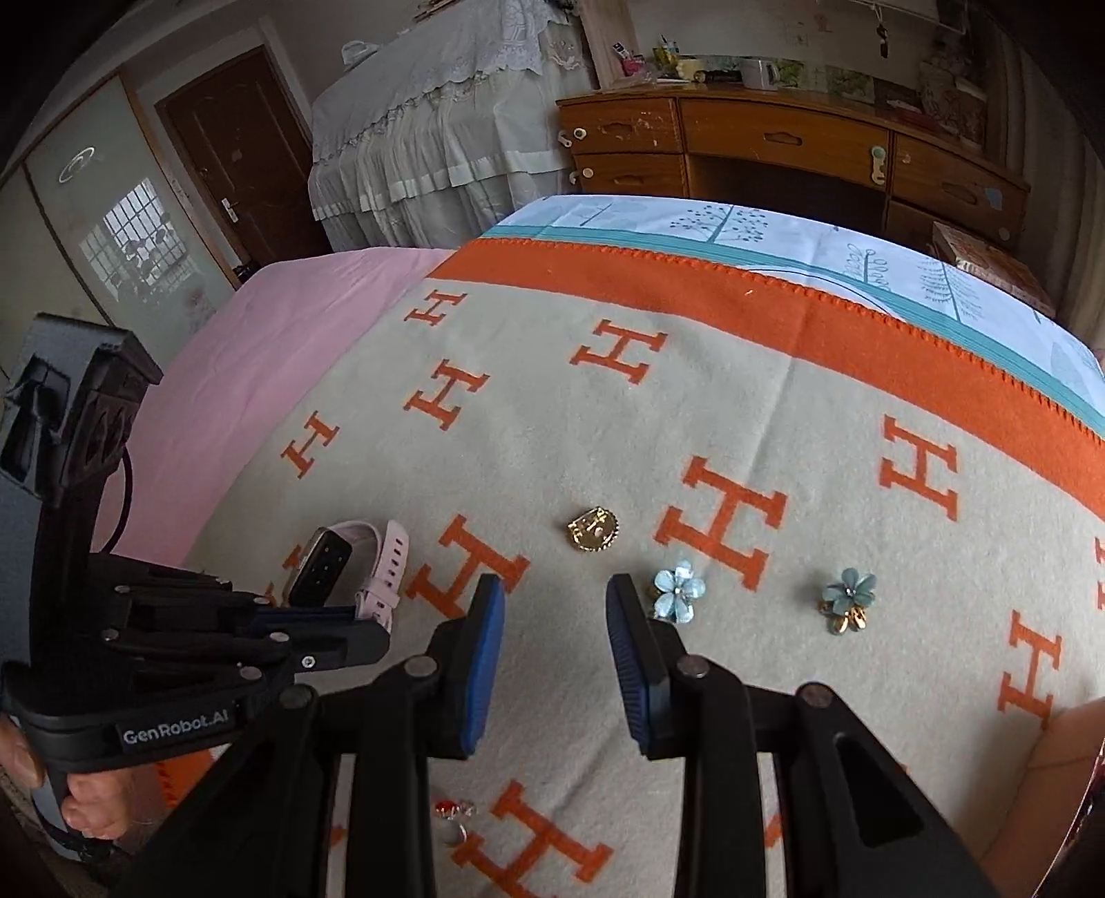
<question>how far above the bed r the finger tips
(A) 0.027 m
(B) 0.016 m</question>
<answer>A</answer>
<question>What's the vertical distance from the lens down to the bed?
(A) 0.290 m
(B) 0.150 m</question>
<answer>B</answer>
